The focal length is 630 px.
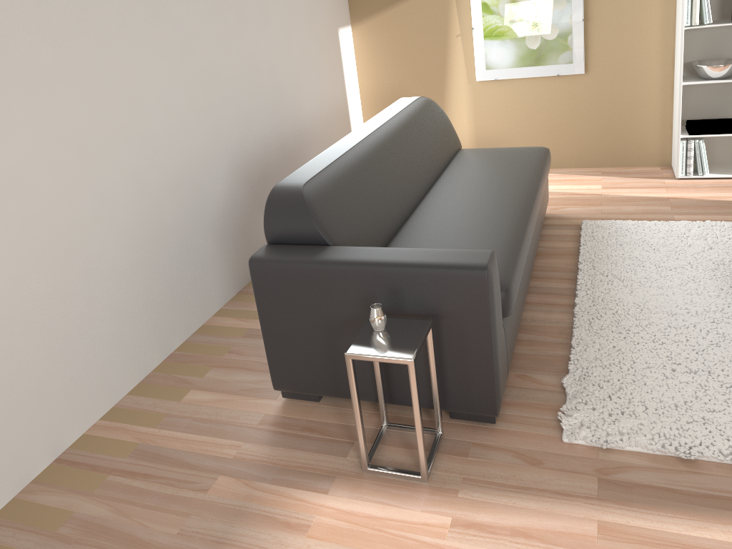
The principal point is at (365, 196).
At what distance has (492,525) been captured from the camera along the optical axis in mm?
1873

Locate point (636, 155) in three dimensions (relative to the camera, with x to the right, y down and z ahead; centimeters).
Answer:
(207, -32, 481)

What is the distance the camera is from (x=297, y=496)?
6.81 feet

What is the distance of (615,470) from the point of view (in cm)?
201

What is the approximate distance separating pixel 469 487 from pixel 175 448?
111 cm

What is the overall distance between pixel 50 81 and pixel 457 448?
202 cm

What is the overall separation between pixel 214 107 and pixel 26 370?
64.1 inches

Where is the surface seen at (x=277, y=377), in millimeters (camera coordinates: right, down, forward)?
(-355, 719, 2506)

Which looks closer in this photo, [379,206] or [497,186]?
[379,206]

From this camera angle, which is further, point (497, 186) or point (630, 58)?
point (630, 58)

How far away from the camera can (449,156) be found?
3.87 metres

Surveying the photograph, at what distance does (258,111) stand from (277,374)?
72.0 inches

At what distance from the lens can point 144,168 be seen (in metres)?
2.88

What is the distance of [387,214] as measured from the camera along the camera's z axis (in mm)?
2845

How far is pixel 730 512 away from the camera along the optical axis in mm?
1810

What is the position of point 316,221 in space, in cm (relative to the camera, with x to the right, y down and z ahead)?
(-19, 9, 240)

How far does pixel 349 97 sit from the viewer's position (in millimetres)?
5184

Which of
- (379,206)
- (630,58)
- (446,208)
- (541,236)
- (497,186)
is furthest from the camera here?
(630,58)

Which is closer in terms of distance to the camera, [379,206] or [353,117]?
[379,206]

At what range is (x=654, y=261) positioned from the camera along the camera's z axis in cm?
326

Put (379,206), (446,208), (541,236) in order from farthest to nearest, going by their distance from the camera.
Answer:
(541,236) > (446,208) > (379,206)

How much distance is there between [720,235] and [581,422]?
1807 mm

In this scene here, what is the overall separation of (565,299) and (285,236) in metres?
1.47
